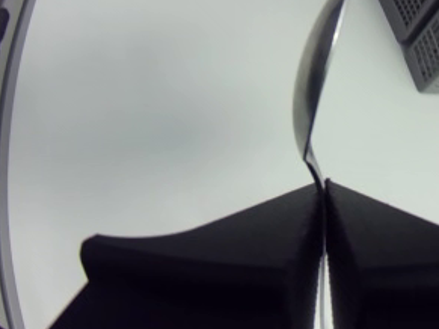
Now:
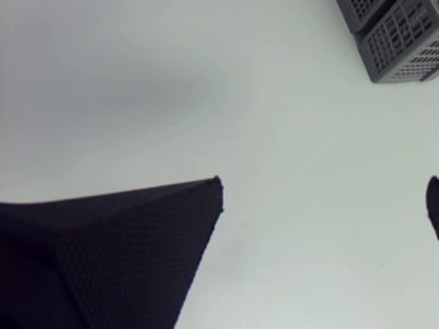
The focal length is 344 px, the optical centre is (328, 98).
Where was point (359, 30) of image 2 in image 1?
[406, 39]
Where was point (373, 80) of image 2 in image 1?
[420, 90]
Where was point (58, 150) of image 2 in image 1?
[87, 144]
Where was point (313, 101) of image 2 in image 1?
[357, 109]
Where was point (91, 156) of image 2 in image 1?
[121, 152]
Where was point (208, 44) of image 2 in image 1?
[250, 47]
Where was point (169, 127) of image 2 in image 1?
[205, 128]
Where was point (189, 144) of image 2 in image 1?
[225, 146]
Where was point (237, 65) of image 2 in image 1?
[279, 69]
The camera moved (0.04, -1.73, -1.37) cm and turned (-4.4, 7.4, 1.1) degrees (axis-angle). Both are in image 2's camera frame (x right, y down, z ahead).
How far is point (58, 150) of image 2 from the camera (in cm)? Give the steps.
Same point in image 1: (87, 144)
Lens distortion: too large to triangulate
Estimated depth ≈ 20.7 cm
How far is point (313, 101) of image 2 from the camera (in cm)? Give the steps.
Same point in image 1: (357, 109)
Lens distortion: small
Corrected for the turn = (357, 109) rotated by (4.4, -7.4, -1.1) degrees = (312, 82)
Parallax in y = 82 − 101 = -19 px
Pixels from centre = 82 − 98 = -16 px
Depth = (focal length × move down − pixels from centre × move ahead) / parallax = (344 × (-1.73) − (-16) × (-1.37)) / (-19) = (-595.12 − 21.92) / (-19) = -617.04 / (-19) = 32.5 cm
